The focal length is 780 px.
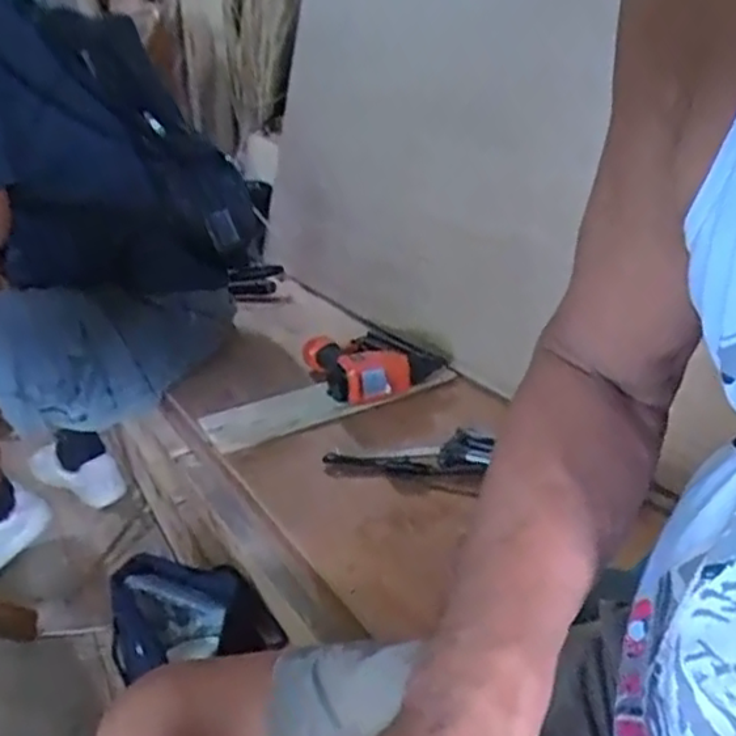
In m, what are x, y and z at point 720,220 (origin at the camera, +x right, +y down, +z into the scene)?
(0.113, -0.047, 0.248)

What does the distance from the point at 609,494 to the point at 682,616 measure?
0.224 ft

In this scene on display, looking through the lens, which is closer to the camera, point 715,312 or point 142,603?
point 715,312

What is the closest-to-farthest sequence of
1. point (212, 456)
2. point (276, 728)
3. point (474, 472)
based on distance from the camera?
point (276, 728), point (474, 472), point (212, 456)

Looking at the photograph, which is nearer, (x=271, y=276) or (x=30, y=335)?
(x=30, y=335)

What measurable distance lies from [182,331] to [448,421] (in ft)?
1.307

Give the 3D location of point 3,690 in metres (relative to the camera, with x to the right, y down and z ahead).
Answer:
(-0.472, 0.418, 1.007)

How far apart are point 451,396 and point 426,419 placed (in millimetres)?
56

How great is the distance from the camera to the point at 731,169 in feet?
0.781

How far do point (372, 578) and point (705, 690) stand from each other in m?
0.466

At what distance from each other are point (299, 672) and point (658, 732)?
0.249m

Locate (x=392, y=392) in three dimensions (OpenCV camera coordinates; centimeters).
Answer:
(3.1, 3.1, 100.5)

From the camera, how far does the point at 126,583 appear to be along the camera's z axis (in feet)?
2.934

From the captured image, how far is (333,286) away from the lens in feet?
4.467

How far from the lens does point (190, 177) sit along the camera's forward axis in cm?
113.6

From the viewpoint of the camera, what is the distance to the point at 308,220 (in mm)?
1374

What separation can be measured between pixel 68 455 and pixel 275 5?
3.159 feet

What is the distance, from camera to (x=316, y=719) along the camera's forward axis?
485 millimetres

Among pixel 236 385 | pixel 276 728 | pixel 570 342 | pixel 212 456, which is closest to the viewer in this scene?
pixel 570 342

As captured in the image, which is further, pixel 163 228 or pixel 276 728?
pixel 163 228

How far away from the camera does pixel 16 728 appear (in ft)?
3.196

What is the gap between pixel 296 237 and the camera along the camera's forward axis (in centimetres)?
137.8

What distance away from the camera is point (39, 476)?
1.412 meters
